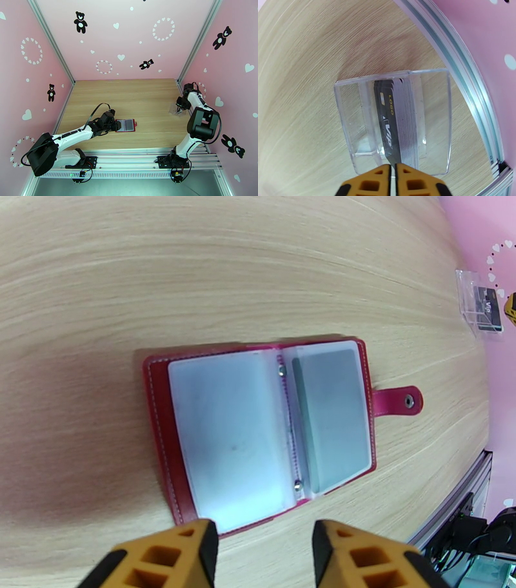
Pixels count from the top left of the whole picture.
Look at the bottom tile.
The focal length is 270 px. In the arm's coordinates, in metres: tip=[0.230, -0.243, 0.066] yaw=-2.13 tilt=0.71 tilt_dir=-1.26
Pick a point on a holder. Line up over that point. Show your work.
Holder: pixel (258, 428)
Going straight down, the gripper lands at: (217, 493)
Error right in the picture ≈ 0.023 m
Error up in the picture ≈ 0.035 m
Picture right, in the arm's axes = (cos(yaw), sin(yaw)) = (cos(-2.13), sin(-2.13)) = (-0.531, -0.848)
Picture up, in the arm's axes = (-sin(yaw), cos(yaw)) = (0.848, -0.531)
Move = error right × picture right + error up × picture up = 0.023 × (-0.531, -0.848) + 0.035 × (0.848, -0.531) = (0.017, -0.038) m
New position = tip + move = (0.230, -0.243) + (0.017, -0.038) = (0.247, -0.281) m
Length of the move = √(0.017² + (-0.038)²) = 0.042 m
Lined up already (within 0.02 m)? 0.042 ≥ 0.02, so no
